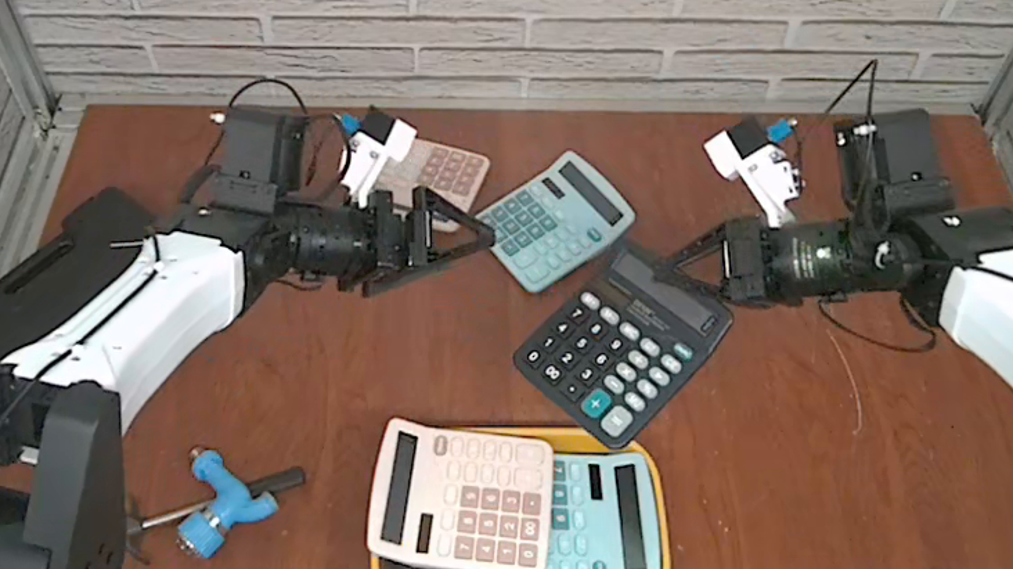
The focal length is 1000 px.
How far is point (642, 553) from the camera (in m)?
0.82
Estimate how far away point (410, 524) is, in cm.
81.2
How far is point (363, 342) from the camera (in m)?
1.02
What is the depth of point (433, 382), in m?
1.00
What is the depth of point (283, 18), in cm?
117.4
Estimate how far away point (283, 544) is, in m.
0.89
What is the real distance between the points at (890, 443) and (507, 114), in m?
0.56
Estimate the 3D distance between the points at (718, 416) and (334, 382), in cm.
37.9
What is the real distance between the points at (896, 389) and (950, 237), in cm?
43.1
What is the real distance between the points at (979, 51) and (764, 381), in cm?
52.5
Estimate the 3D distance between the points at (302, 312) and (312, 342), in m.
0.04
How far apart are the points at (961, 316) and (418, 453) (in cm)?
44.6
